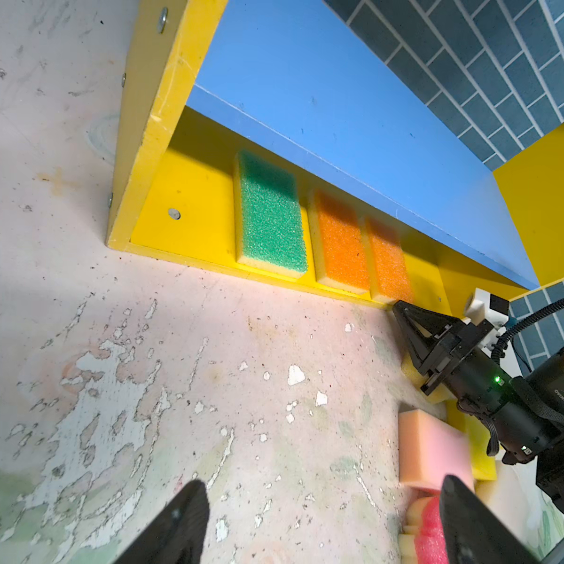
Two claims: the yellow sponge at (475, 439) is to the left of the outer orange sponge at (340, 263), or the yellow sponge at (475, 439) is to the right of the outer orange sponge at (340, 263), from the camera's view. Which direction appears in the true claim: left or right?
[a] left
[b] right
b
If the robot grabbed at the view's centre and missed the yellow sponge at (475, 439), on which side of the yellow sponge at (475, 439) did that attempt land, left or right?
[a] left
[b] right
a
Which way should I push the outer orange sponge at (340, 263) to get it farther from the pink sponge at (434, 449): right or left, from the camera's view?
[a] right
[b] left
b
